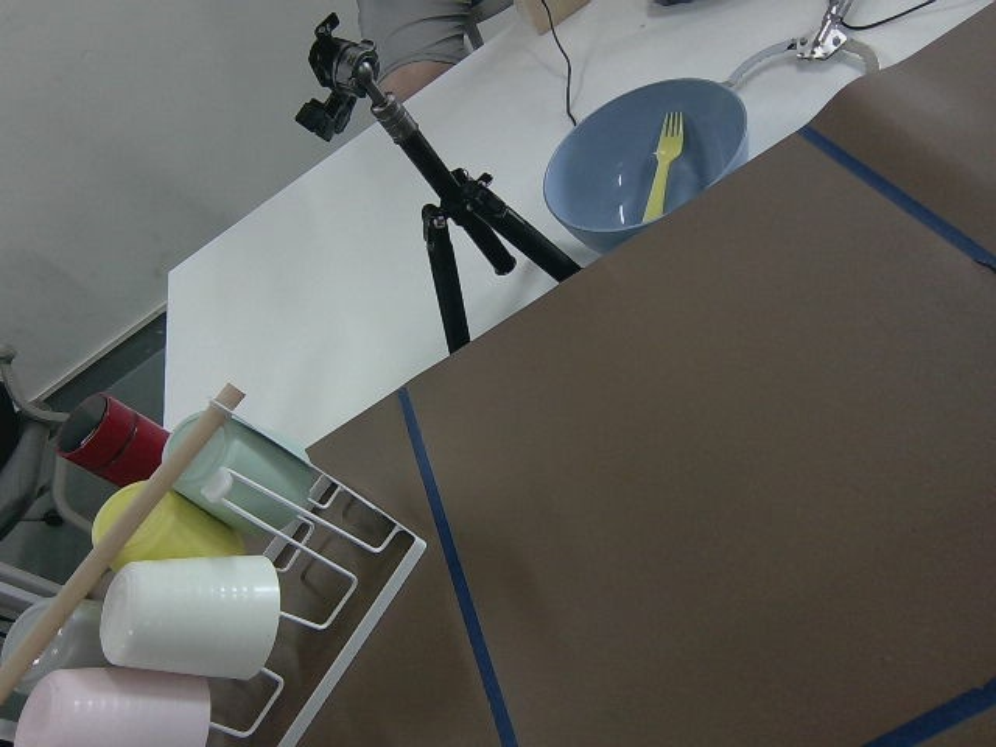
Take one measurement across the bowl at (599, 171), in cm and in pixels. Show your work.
True span: about 19.3 cm
Edge pixels: (552, 214), (735, 95)
Span in the image = sqrt((735 - 552)^2 + (214 - 95)^2) = 218 px
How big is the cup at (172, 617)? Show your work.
True span: about 9.9 cm
Edge pixels: (101, 617), (279, 617)
Span in the image = 279 - 101 = 178 px
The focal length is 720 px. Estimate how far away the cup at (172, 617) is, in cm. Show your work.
Depth = focal length * true span / span in the image = 720 * 9.9 / 178 = 40.0 cm
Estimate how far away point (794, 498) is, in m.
0.426
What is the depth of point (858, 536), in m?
0.398
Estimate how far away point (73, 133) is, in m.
2.095
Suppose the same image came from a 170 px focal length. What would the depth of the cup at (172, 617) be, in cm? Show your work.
Depth = focal length * true span / span in the image = 170 * 9.9 / 178 = 9.5 cm
